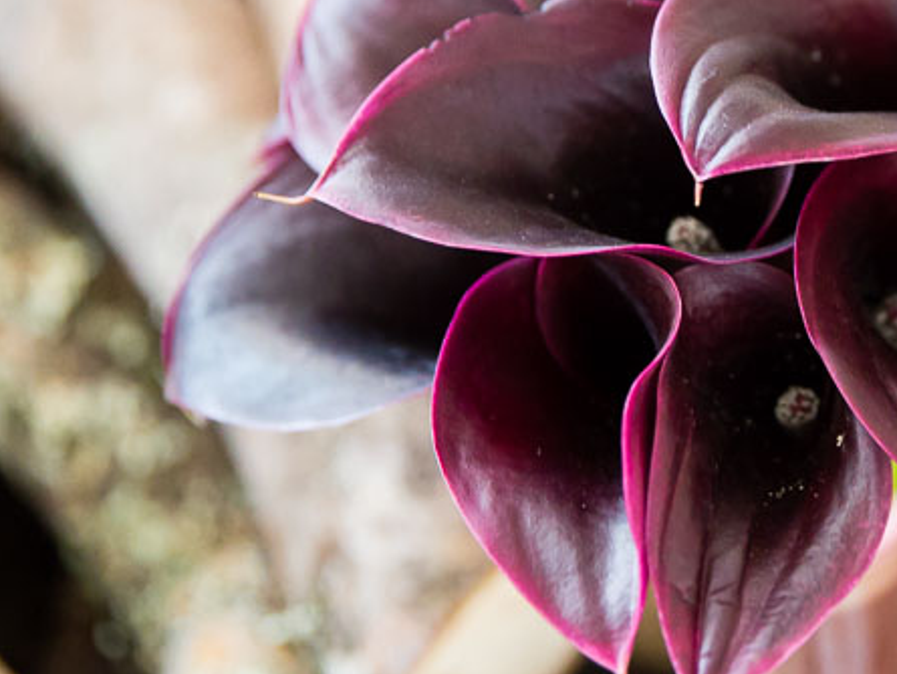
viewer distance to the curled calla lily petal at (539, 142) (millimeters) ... 383
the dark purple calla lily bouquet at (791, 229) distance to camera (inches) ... 15.3
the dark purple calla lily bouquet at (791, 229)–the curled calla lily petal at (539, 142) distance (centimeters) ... 4.2
